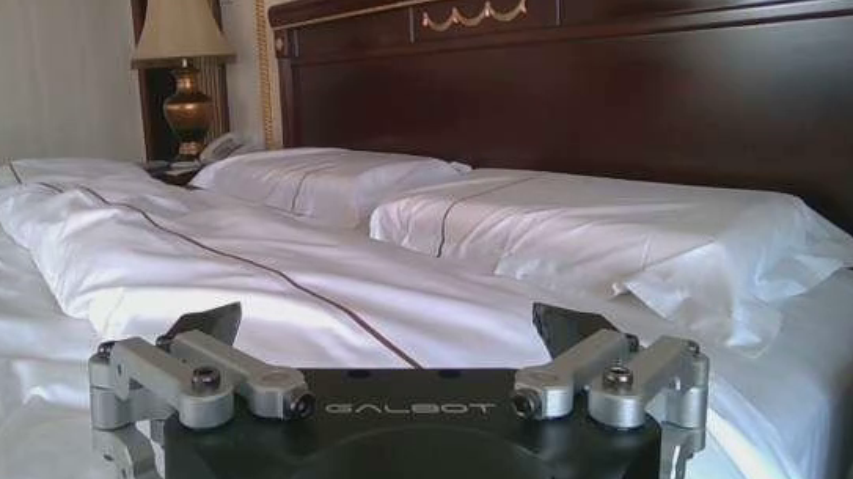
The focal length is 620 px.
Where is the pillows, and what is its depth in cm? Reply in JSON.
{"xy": [492, 200], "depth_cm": 110.0}
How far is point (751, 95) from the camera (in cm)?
109.7
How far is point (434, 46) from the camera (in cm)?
168.4
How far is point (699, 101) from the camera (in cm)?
116.6
